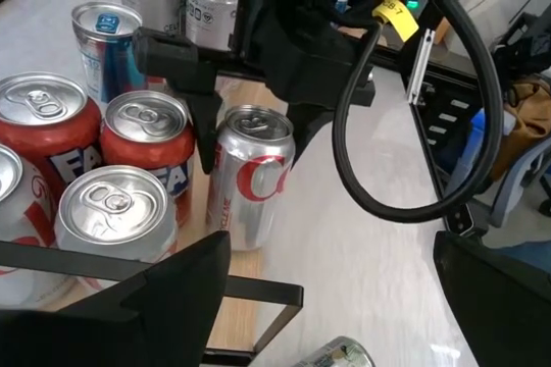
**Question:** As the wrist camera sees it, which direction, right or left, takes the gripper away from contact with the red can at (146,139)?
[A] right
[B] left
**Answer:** [A] right

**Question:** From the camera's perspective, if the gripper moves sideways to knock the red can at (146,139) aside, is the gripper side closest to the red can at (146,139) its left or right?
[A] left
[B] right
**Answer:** [A] left

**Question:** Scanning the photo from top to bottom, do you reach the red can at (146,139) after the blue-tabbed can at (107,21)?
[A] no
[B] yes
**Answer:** [B] yes

